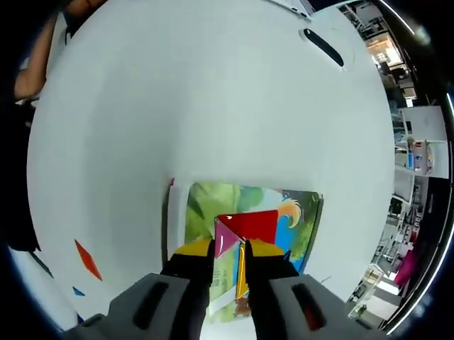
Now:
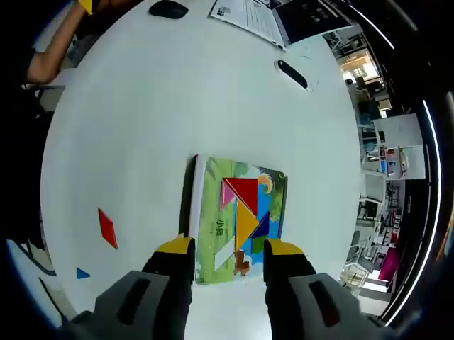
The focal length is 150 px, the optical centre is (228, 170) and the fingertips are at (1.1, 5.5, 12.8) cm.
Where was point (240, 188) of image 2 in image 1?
[247, 228]
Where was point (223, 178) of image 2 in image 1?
[219, 216]
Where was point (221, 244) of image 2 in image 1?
[217, 294]
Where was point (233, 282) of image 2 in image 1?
[233, 322]
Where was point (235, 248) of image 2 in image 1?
[236, 296]
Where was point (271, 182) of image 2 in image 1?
[299, 211]
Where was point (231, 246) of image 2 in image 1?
[231, 294]
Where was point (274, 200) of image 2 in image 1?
[300, 234]
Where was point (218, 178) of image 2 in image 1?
[209, 216]
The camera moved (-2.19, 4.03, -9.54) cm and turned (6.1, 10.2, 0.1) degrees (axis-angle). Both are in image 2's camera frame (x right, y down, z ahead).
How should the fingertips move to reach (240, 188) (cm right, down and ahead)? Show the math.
Same point in image 1: (247, 228)
Lens distortion: small
Corrected for the turn = (247, 228) rotated by (-6.1, -10.2, -0.1) degrees = (221, 247)
Parallax in y = 247 - 188 = 59 px
Pixels from centre = 247 - 170 = 77 px
Depth = (focal length × move down - pixels from centre × move ahead) / parallax = (150 × 4.03 - 77 × (-9.54)) / 59 = (604.5 - (-734.58)) / 59 = 1339.08 / 59 = 22.7 cm
Right of the camera = (x - centre x) × depth / focal length = (240 - 228) × 22.7 / 150 = 1.8 cm
Down from the camera = (y - centre y) × depth / focal length = (188 - 170) × 22.7 / 150 = 2.7 cm
From the fingertips = (right, down, depth) - fingertips = (1.8, 2.7, 22.7) - (1.1, 5.5, 12.8) = (0.7, -2.8, 9.9) cm
Between the fingers? no
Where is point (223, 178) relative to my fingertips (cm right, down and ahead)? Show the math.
Same point in image 1: (219, 216)
Lens distortion: small
Corrected for the turn = (219, 216) rotated by (-6.1, -10.2, -0.1) degrees = (191, 236)
Parallax in y = 236 - 178 = 58 px
Pixels from centre = 236 - 170 = 66 px
Depth = (focal length × move down - pixels from centre × move ahead) / parallax = (150 × 4.03 - 66 × (-9.54)) / 58 = (604.5 - (-629.64)) / 58 = 1234.14 / 58 = 21.3 cm
Right of the camera = (x - centre x) × depth / focal length = (223 - 228) × 21.3 / 150 = -0.7 cm
Down from the camera = (y - centre y) × depth / focal length = (178 - 170) × 21.3 / 150 = 1.1 cm
From the fingertips = (right, down, depth) - fingertips = (-0.7, 1.1, 21.3) - (1.1, 5.5, 12.8) = (-1.8, -4.4, 8.5) cm
Between the fingers? no
